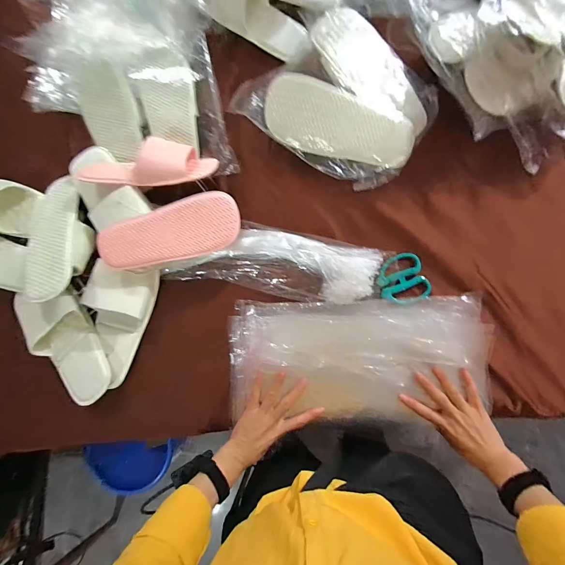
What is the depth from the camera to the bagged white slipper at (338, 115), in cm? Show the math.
Opposite edges: (265, 96), (412, 151)
Actual size across the view ≈ 28.2 cm
Size in the image = sqrt((412 - 265)^2 + (151 - 96)^2) = 157 px
Focal length ≈ 310 px
Depth = focal length * actual size / size in the image = 310 * 28.2 / 157 = 55.7 cm
